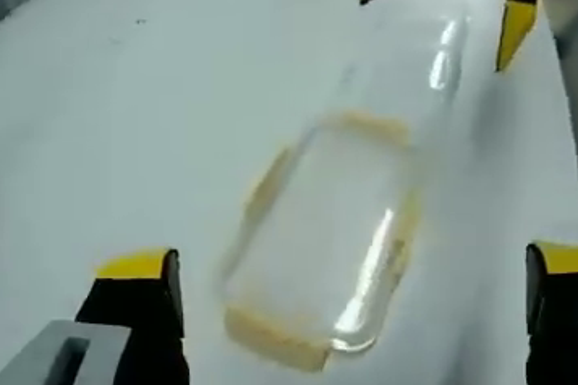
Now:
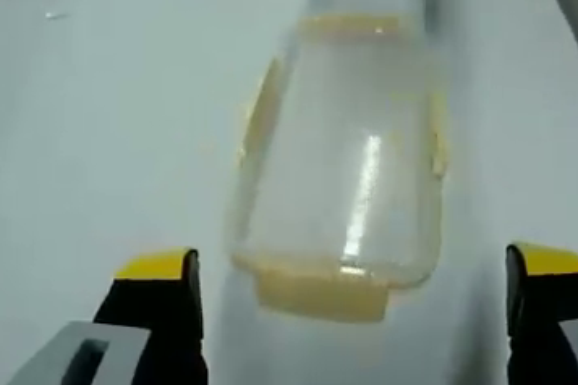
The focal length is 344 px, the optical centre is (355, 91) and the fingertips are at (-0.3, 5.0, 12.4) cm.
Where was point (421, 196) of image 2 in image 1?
[379, 286]
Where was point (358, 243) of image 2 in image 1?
[316, 309]
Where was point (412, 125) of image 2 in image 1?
[389, 227]
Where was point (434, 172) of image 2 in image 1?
[393, 271]
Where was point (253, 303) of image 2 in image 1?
[219, 330]
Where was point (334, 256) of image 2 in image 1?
[292, 313]
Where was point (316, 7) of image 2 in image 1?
[345, 99]
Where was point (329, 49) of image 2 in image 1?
[342, 144]
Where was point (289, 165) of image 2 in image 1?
[277, 236]
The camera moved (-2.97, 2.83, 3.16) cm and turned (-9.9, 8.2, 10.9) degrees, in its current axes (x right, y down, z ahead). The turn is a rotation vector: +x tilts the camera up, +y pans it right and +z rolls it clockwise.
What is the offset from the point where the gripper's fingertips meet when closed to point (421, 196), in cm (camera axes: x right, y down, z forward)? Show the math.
Match in image 1: (379, 286)
Lens distortion: too large to triangulate
Depth by eye ≈ 18.0 cm
Right of the camera ≈ 3.6 cm
Down from the camera ≈ 5.8 cm
Offset = (right, down, depth) − fingertips = (3.6, 5.8, 18.0) − (-0.3, 5.0, 12.4) = (3.9, 0.8, 5.6) cm
If I closed now, would that point be between the fingertips? no
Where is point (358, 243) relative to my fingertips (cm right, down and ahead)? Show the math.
Match in image 1: (316, 309)
Lens distortion: significant, but it mostly cancels in the depth
Without the rotation = (316, 309) rotated by (9.9, -8.2, -10.9) degrees = (305, 244)
Shift in x = 305 − 358 = -53 px
Pixels from centre = 305 − 355 = -50 px
Depth = (focal length × move right − pixels from centre × move ahead) / shift = (344 × (-2.97) − (-50) × 3.16) / (-53) = (-1021.68 − (-158)) / (-53) = -863.68 / (-53) = 16.3 cm
Right of the camera ≈ 0.2 cm
Down from the camera ≈ 7.8 cm
Offset = (right, down, depth) − fingertips = (0.2, 7.8, 16.3) − (-0.3, 5.0, 12.4) = (0.5, 2.8, 3.9) cm
If I closed now, would that point be between the fingertips? no
